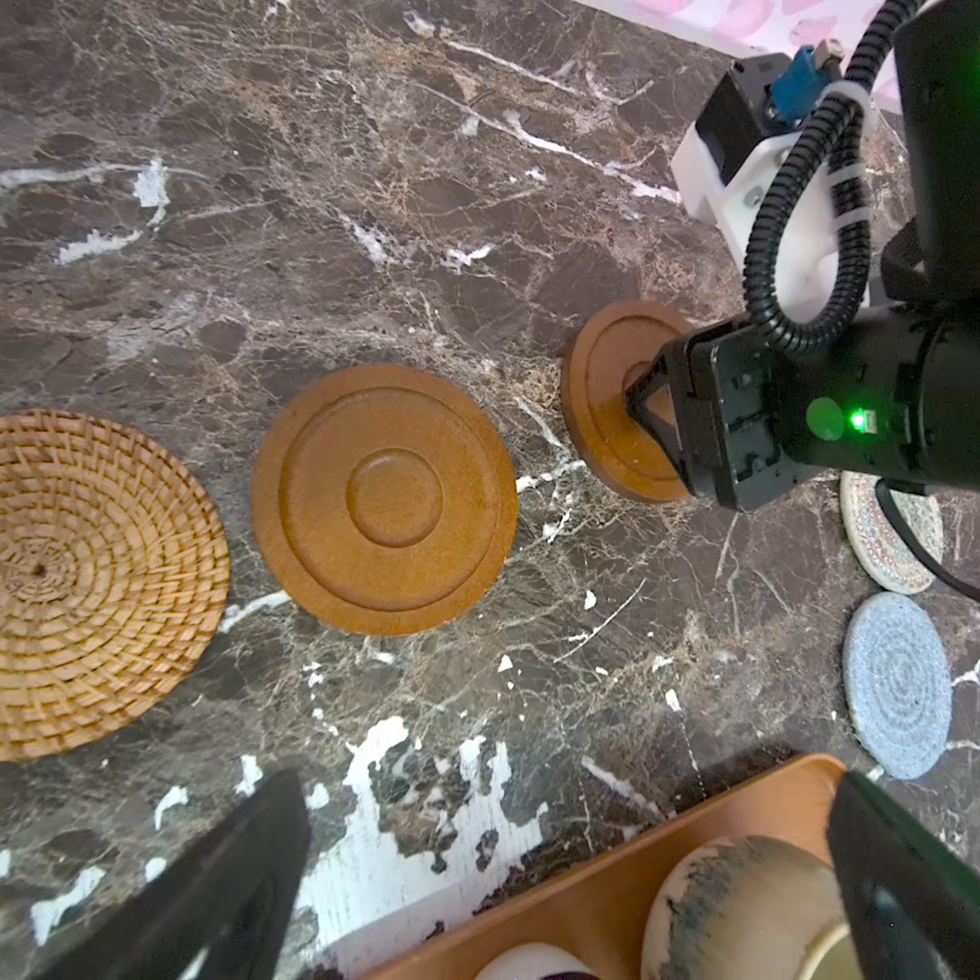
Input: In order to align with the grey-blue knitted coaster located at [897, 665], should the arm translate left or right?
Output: right
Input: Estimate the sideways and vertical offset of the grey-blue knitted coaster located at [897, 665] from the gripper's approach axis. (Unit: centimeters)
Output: 22.4 to the right / 17.2 down
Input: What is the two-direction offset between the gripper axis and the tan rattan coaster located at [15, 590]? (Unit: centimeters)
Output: 17.8 to the left / 2.0 down
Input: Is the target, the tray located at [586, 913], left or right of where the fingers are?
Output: right
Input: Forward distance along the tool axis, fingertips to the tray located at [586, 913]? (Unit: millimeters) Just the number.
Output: 78
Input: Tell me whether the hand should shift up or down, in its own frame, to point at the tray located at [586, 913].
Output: down
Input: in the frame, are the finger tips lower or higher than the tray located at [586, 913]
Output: higher
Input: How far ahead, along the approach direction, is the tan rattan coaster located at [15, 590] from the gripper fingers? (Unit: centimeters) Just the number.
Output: 8.7
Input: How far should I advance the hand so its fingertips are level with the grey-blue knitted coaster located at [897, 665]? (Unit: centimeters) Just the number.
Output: 21.1
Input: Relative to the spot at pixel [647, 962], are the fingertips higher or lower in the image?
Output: higher
